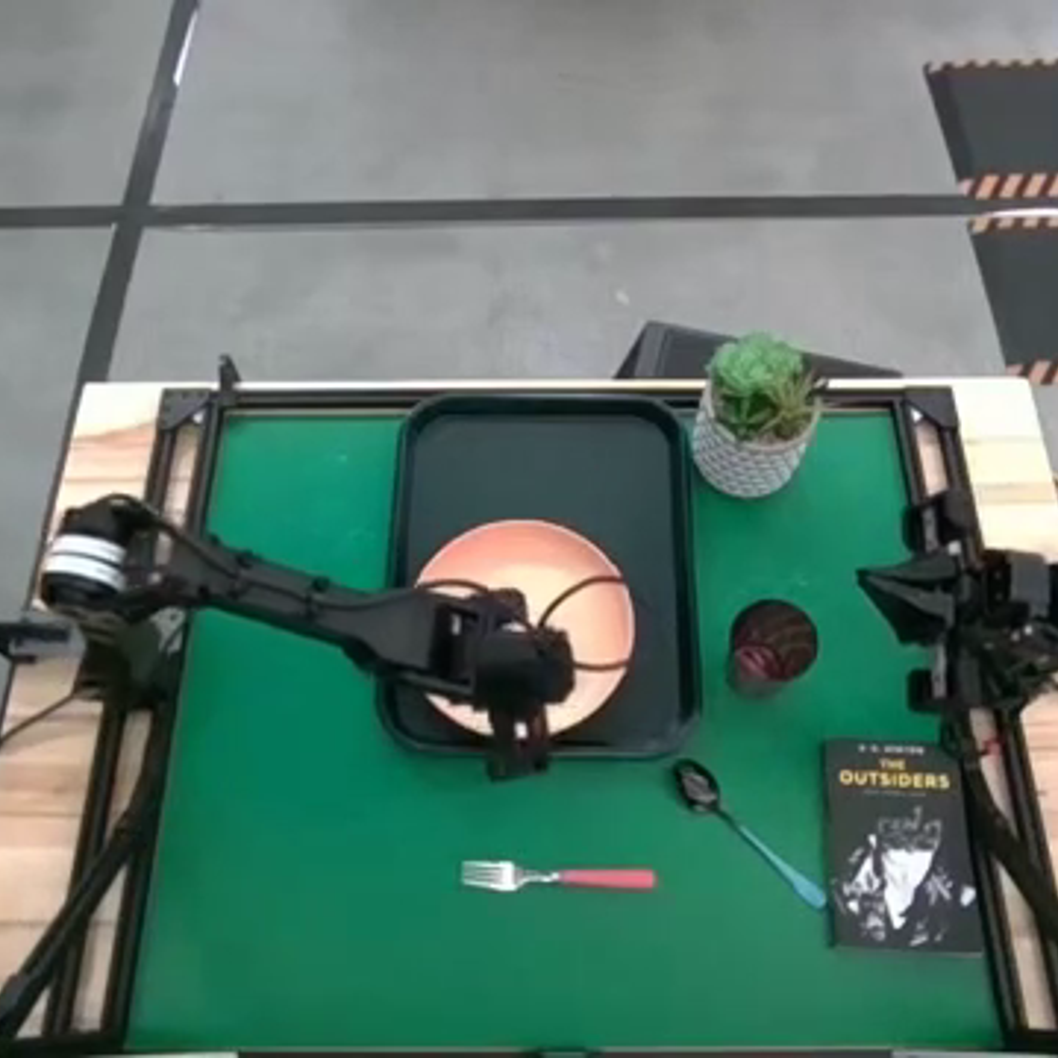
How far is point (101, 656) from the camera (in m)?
0.878
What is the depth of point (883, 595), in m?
0.762
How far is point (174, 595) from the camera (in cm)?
68.2
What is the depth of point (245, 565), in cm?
70.2
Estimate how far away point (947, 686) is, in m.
0.754
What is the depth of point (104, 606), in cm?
67.4
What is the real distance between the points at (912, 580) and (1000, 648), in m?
0.104
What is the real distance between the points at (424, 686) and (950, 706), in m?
0.420
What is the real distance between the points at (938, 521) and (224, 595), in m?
0.598
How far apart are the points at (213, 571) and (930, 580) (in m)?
0.569
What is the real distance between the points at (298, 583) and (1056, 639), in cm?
63.2
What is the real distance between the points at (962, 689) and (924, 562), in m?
0.109
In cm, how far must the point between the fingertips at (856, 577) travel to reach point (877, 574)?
1.7
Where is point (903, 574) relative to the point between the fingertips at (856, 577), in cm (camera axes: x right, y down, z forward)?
4.0, -0.2, 0.5
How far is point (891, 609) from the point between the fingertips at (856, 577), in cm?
4.6
